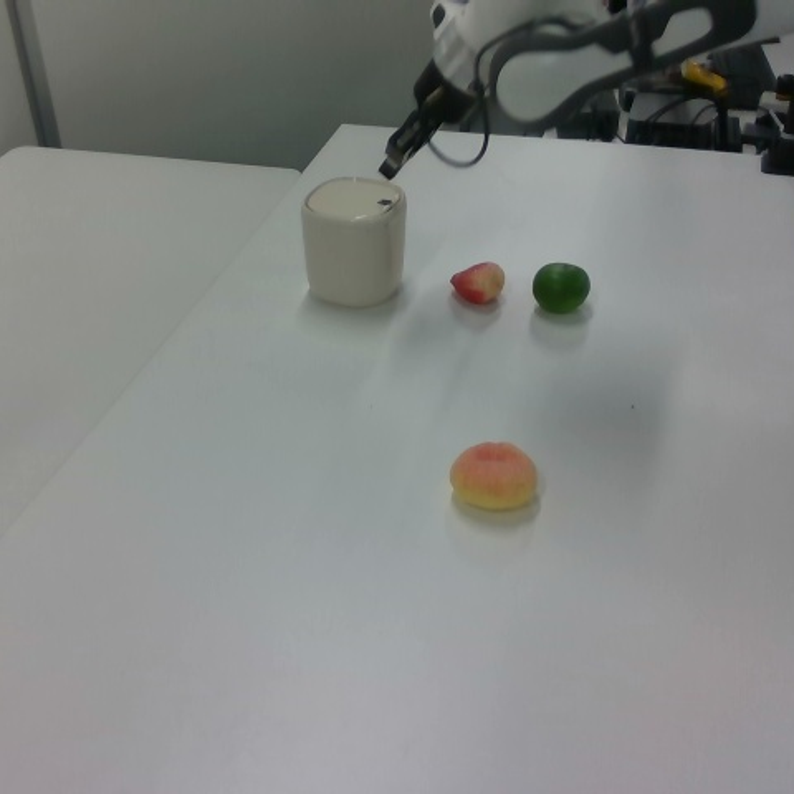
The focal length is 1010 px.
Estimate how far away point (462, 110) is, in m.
1.182
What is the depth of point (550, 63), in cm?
99.0
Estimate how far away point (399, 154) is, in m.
1.231
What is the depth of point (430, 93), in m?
1.177
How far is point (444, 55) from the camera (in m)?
1.142
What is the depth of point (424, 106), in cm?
119.1
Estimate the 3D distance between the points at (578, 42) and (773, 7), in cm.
17.0
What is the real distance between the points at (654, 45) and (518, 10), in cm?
17.4
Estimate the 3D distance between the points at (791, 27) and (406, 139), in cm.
42.9
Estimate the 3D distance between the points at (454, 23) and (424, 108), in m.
0.102
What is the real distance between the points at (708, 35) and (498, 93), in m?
0.204
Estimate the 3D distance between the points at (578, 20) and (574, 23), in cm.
1.2
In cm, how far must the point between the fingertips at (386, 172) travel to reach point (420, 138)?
9.0
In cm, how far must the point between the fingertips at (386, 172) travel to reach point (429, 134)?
10.1
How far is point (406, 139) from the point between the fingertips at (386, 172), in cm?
10.8
